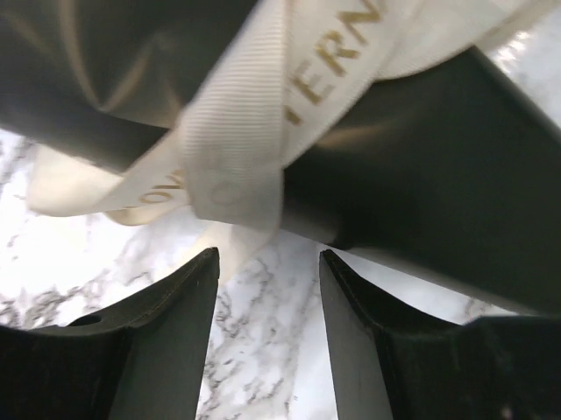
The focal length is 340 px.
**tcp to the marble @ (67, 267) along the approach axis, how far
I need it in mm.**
20 millimetres forward.

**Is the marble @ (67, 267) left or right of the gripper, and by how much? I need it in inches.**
Maybe 4.6 inches to the left.

